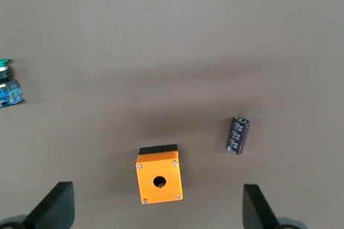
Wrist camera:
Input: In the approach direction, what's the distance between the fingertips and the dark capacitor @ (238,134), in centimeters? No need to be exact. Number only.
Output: 35
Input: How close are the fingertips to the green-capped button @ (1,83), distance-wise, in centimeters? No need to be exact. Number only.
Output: 43
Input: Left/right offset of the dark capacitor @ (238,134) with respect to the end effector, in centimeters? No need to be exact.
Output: right: 12
